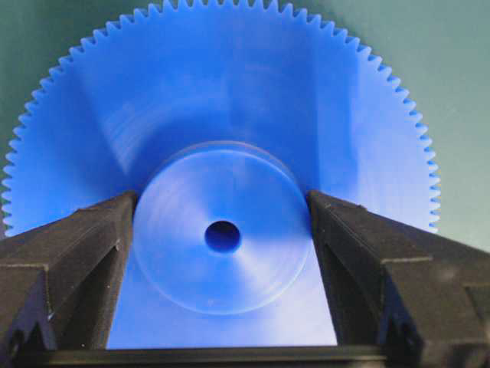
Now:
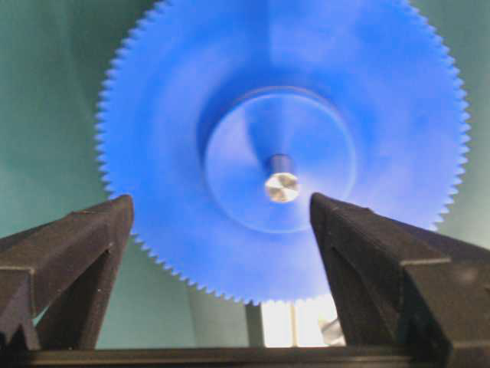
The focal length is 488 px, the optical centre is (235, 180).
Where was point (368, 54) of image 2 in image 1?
out of view
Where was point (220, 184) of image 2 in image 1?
out of view
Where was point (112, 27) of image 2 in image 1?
out of view
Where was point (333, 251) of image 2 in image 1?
on the gripper
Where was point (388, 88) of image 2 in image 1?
out of view
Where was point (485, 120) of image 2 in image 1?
out of view
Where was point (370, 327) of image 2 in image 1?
on the gripper
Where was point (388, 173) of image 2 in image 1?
out of view
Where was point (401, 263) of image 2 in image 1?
on the gripper
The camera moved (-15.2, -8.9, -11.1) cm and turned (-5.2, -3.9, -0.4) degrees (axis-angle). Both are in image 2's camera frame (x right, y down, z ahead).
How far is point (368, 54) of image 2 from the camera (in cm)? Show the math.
Same point in image 1: out of view, so can't triangulate
Depth by eye ≈ 18.0 cm
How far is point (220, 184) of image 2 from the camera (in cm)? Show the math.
Same point in image 1: out of view, so can't triangulate
Depth by eye ≈ 19.6 cm
